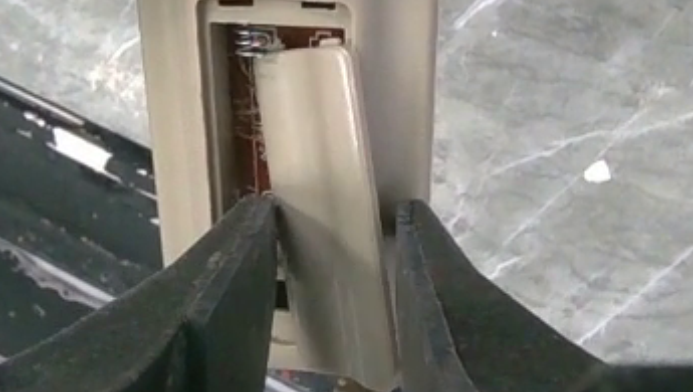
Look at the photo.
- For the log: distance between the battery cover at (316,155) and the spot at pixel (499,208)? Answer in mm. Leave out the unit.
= 233
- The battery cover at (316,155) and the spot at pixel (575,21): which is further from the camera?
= spot at pixel (575,21)
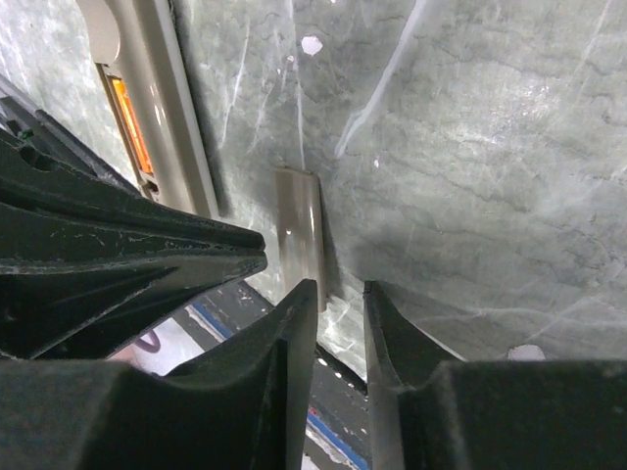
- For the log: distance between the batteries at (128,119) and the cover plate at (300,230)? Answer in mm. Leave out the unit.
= 96
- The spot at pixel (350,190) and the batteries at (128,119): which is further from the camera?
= batteries at (128,119)
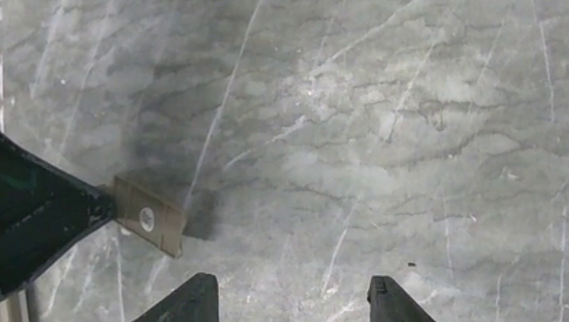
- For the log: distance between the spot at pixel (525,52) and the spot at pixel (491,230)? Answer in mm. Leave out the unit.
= 67
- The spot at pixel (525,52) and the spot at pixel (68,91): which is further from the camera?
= spot at pixel (68,91)
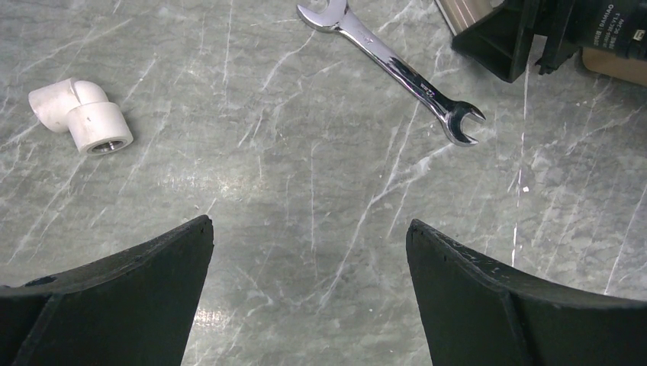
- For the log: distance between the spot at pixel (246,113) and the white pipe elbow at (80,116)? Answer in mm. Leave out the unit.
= 123
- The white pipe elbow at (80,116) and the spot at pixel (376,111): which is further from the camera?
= spot at pixel (376,111)
